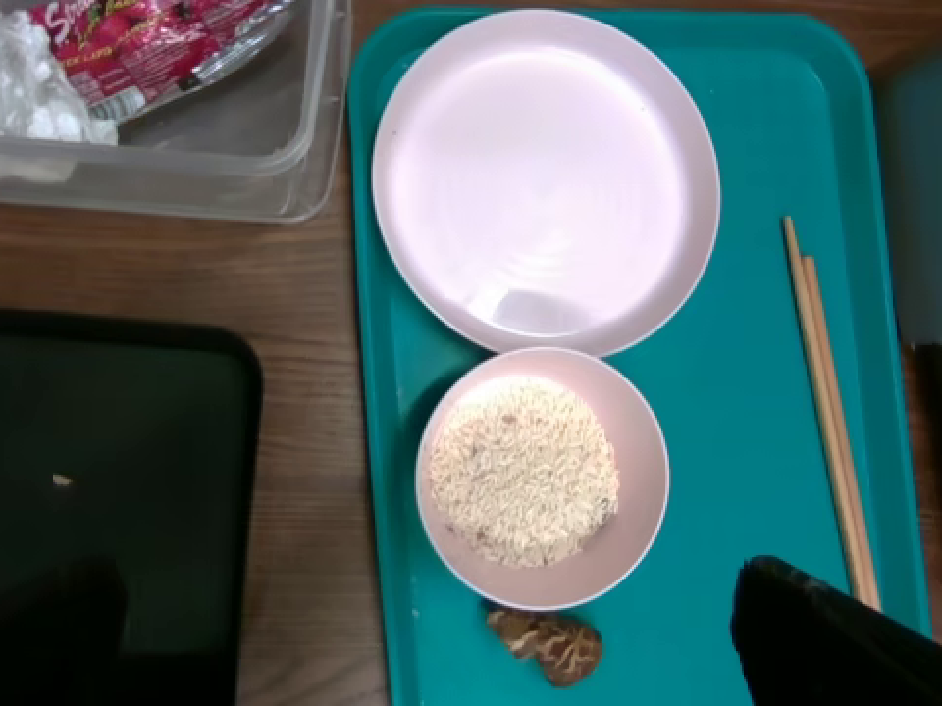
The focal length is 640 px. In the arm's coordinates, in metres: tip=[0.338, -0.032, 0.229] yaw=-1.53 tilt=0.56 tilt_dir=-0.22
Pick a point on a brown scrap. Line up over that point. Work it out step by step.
Brown scrap: pixel (548, 644)
Going straight down, the gripper lands at: (355, 458)
Gap right in the image ≈ 0.092 m
Gap up in the image ≈ -0.087 m
Image right, in the arm's axes = (cos(yaw), sin(yaw)) = (cos(-1.53), sin(-1.53)) = (0.041, -0.999)
Image up, in the arm's axes = (-sin(yaw), cos(yaw)) = (0.999, 0.041)
Move = gap right * image right + gap up * image up = 0.092 * (0.041, -0.999) + (-0.087) * (0.999, 0.041) = (-0.083, -0.095) m
Target = tip + move = (0.338, -0.032) + (-0.083, -0.095) = (0.255, -0.127) m
Distance to move = sqrt((-0.083)^2 + (-0.095)^2) = 0.126 m
Lined up before the move (within 0.02 m)? 0.126 >= 0.02, so no
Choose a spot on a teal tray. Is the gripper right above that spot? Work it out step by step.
Teal tray: pixel (725, 295)
Going straight down, the gripper lands at: (355, 458)
Gap right in the image ≈ 0.210 m
Gap up in the image ≈ 0.092 m
Image right, in the arm's axes = (cos(yaw), sin(yaw)) = (cos(-1.53), sin(-1.53)) = (0.041, -0.999)
Image up, in the arm's axes = (-sin(yaw), cos(yaw)) = (0.999, 0.041)
Move = gap right * image right + gap up * image up = 0.210 * (0.041, -0.999) + 0.092 * (0.999, 0.041) = (0.101, -0.206) m
Target = tip + move = (0.338, -0.032) + (0.101, -0.206) = (0.439, -0.238) m
Distance to move = sqrt(0.101^2 + (-0.206)^2) = 0.229 m
Lined up (within 0.02 m)? 0.229 >= 0.02, so no
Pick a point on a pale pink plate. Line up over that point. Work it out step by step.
Pale pink plate: pixel (544, 177)
Going straight down, the gripper lands at: (355, 458)
Gap right in the image ≈ 0.100 m
Gap up in the image ≈ 0.152 m
Image right, in the arm's axes = (cos(yaw), sin(yaw)) = (cos(-1.53), sin(-1.53)) = (0.041, -0.999)
Image up, in the arm's axes = (-sin(yaw), cos(yaw)) = (0.999, 0.041)
Move = gap right * image right + gap up * image up = 0.100 * (0.041, -0.999) + 0.152 * (0.999, 0.041) = (0.156, -0.094) m
Target = tip + move = (0.338, -0.032) + (0.156, -0.094) = (0.494, -0.126) m
Distance to move = sqrt(0.156^2 + (-0.094)^2) = 0.182 m
Lined up before the move (within 0.02 m)? 0.182 >= 0.02, so no
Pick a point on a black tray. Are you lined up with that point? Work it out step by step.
Black tray: pixel (18, 452)
Going straight down, the gripper lands at: (355, 458)
Gap right in the image ≈ -0.161 m
Gap up in the image ≈ 0.004 m
Image right, in the arm's axes = (cos(yaw), sin(yaw)) = (cos(-1.53), sin(-1.53)) = (0.041, -0.999)
Image up, in the arm's axes = (-sin(yaw), cos(yaw)) = (0.999, 0.041)
Move = gap right * image right + gap up * image up = -0.161 * (0.041, -0.999) + 0.004 * (0.999, 0.041) = (-0.003, 0.161) m
Target = tip + move = (0.338, -0.032) + (-0.003, 0.161) = (0.335, 0.129) m
Distance to move = sqrt((-0.003)^2 + 0.161^2) = 0.161 m
Lined up (within 0.02 m)? 0.161 >= 0.02, so no
